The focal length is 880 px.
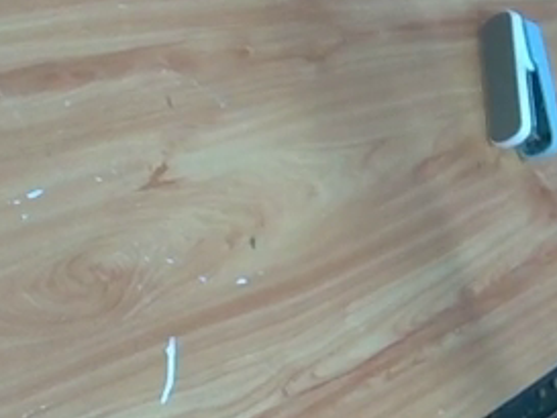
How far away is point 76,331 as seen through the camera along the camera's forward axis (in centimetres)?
39.5

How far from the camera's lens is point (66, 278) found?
1.313ft

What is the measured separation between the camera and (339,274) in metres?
0.528

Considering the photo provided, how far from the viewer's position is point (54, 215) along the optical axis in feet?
1.337

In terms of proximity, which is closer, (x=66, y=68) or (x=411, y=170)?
(x=66, y=68)

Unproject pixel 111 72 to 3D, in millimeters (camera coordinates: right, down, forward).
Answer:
(-87, -70, 458)

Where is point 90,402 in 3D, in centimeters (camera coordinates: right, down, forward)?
(-8.5, 8.8, 38.8)

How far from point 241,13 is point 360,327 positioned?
0.197 metres

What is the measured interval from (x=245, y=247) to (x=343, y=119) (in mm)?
131

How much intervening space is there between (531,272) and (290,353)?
251 millimetres

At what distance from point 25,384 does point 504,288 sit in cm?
37.5

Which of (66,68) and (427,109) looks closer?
(66,68)

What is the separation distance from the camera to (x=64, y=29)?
1.467ft

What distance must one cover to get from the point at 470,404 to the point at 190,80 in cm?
26.9

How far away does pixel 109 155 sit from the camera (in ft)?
1.446

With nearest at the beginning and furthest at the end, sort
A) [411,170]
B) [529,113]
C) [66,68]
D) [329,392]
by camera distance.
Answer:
[66,68], [329,392], [411,170], [529,113]

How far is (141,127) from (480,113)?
1.008 ft

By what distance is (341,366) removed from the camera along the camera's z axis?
506 mm

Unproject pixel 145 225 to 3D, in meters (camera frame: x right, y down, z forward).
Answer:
(-0.067, 0.008, 0.442)

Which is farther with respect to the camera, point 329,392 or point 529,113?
point 529,113

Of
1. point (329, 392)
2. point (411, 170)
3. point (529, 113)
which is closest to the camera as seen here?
point (329, 392)

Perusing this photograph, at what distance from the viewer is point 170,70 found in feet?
1.600

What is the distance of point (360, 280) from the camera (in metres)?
0.539
